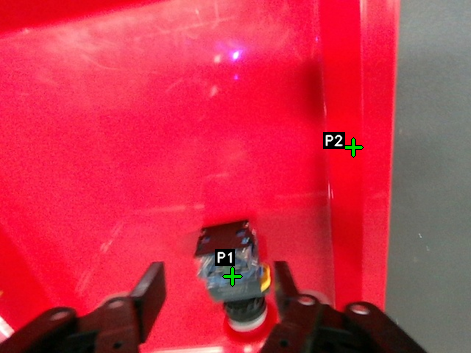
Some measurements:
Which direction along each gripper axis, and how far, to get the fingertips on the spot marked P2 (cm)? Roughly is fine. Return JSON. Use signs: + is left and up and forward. {"left_cm": -7, "up_cm": 8, "forward_cm": -2}
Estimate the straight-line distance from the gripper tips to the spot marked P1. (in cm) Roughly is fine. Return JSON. {"value_cm": 1}
